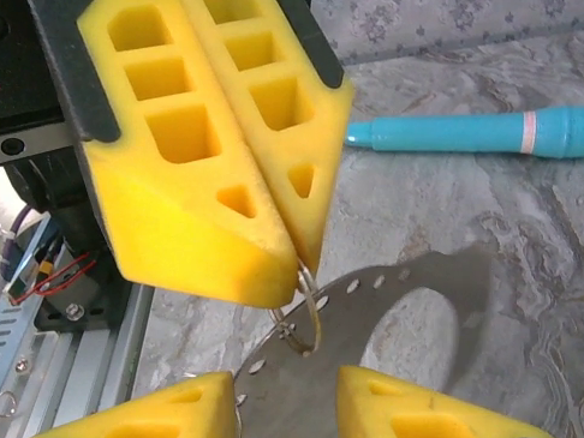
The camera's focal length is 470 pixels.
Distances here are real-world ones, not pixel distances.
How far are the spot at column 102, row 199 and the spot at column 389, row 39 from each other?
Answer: Best guess: 0.626m.
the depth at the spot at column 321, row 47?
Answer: Its depth is about 0.091m.
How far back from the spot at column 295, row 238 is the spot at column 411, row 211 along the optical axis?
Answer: About 0.323m further away.
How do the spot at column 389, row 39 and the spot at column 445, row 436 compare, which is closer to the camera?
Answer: The closer one is the spot at column 445, row 436.
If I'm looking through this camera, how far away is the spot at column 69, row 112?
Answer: It's 0.074m away.
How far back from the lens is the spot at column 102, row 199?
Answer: I'd say 0.076m.
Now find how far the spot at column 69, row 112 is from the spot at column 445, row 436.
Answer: 0.078m
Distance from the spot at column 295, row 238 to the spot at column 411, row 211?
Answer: That's roughly 0.338m.
